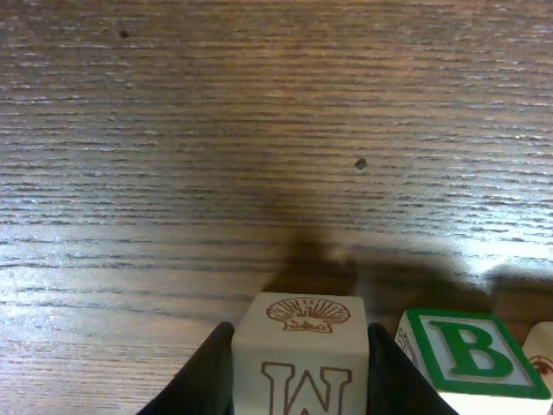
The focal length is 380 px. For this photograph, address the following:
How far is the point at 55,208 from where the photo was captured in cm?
10.3

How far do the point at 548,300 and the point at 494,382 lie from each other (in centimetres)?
4.0

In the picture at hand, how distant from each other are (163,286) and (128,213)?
0.080 ft

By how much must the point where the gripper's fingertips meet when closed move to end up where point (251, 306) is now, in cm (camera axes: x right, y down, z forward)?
(-1.2, -0.9, 0.1)

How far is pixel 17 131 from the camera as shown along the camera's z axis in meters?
0.094

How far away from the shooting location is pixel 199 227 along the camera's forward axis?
0.339 ft

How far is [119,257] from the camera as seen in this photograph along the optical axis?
0.356 ft

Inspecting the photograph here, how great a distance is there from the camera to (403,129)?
8.9 centimetres

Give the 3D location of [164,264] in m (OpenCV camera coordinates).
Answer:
(-0.032, 0.016, 0.109)

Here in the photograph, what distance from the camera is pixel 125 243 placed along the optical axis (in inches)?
4.19

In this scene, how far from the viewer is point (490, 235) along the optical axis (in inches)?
3.94

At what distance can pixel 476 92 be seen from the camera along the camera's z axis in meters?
0.085

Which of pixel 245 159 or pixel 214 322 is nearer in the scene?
pixel 245 159

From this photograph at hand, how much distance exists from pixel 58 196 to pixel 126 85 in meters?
0.036

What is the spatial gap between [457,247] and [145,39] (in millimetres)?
95

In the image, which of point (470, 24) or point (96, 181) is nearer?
point (470, 24)

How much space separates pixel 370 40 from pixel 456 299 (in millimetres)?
78

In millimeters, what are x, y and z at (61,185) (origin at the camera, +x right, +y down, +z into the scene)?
(-56, -6, 100)

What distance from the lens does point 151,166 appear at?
0.097 meters

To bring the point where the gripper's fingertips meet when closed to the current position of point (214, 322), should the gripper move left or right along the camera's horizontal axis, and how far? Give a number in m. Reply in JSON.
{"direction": "left", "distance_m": 0.024}

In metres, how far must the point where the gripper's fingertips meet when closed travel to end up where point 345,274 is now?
0.024

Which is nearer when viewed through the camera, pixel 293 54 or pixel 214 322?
pixel 293 54

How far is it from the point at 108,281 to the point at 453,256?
100 mm

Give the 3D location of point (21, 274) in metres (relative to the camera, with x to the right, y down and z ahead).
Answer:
(-0.074, 0.020, 0.113)

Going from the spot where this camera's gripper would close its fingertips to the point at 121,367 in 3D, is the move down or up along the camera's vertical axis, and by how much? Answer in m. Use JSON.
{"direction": "down", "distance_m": 0.019}
